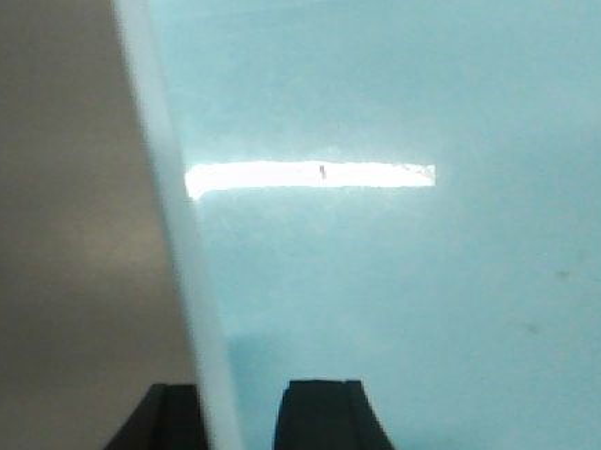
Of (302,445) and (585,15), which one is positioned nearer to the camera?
(302,445)

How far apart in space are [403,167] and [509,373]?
2.32 inches

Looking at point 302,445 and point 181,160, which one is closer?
point 302,445

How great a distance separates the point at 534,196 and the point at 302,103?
2.70 inches

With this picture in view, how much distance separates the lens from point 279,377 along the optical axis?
0.17m

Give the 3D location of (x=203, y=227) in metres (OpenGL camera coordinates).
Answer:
(-0.024, -0.001, -0.169)

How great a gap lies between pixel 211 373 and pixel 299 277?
0.05 metres

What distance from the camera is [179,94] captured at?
173 millimetres

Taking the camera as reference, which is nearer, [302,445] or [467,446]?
[302,445]

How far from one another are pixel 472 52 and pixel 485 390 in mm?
94

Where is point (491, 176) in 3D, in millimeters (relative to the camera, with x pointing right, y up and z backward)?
(51, 13, -190)

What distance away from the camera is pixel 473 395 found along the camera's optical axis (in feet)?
0.57

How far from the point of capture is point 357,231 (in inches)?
6.94

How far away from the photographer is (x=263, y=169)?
0.571 ft

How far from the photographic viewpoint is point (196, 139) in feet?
0.56

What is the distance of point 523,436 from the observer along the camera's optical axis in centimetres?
17.3

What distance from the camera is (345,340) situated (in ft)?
0.56

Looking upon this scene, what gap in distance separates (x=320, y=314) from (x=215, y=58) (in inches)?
2.82

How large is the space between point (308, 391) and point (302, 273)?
2.78 inches

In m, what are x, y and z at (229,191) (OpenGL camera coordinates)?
(-0.018, 0.008, -0.170)

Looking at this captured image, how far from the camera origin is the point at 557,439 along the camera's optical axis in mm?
175
